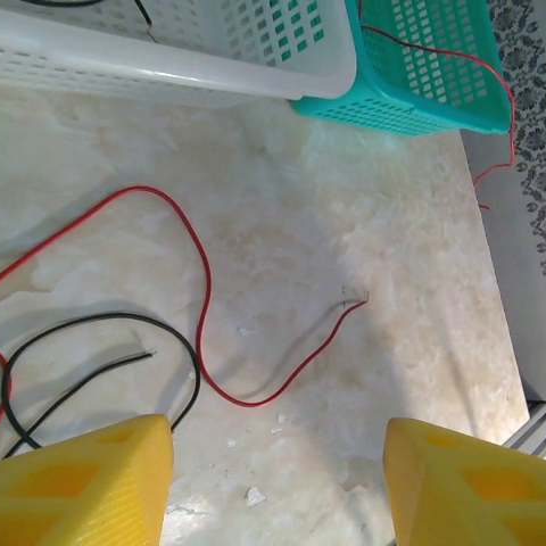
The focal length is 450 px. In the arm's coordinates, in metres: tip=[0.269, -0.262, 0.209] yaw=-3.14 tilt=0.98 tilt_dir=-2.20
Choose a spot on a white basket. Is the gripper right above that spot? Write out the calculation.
White basket: pixel (217, 68)
Going straight down, the gripper lands at: (34, 416)
Offset right in the picture ~ 0.033 m
Offset up in the picture ~ 0.168 m
Picture right, in the arm's axes = (cos(yaw), sin(yaw)) = (cos(-3.14), sin(-3.14)) = (-1.000, -0.002)
Picture up, in the arm's axes = (-sin(yaw), cos(yaw)) = (0.002, -1.000)
Move = offset right * picture right + offset up * picture up = 0.033 * (-1.000, -0.002) + 0.168 * (0.002, -1.000) = (-0.033, -0.168) m
Target = tip + move = (0.269, -0.262) + (-0.033, -0.168) = (0.236, -0.430) m
Distance to move = sqrt((-0.033)**2 + (-0.168)**2) = 0.171 m
Lined up (within 0.02 m)? 0.171 >= 0.02, so no
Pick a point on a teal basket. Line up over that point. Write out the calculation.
Teal basket: pixel (397, 99)
Going straight down, the gripper lands at: (34, 416)
Offset right in the picture ~ 0.184 m
Offset up in the picture ~ 0.225 m
Picture right, in the arm's axes = (cos(yaw), sin(yaw)) = (cos(-3.14), sin(-3.14)) = (-1.000, -0.002)
Picture up, in the arm's axes = (-sin(yaw), cos(yaw)) = (0.002, -1.000)
Move = offset right * picture right + offset up * picture up = 0.184 * (-1.000, -0.002) + 0.225 * (0.002, -1.000) = (-0.184, -0.225) m
Target = tip + move = (0.269, -0.262) + (-0.184, -0.225) = (0.085, -0.487) m
Distance to move = sqrt((-0.184)**2 + (-0.225)**2) = 0.291 m
Already lined up (within 0.02 m)? 0.291 >= 0.02, so no
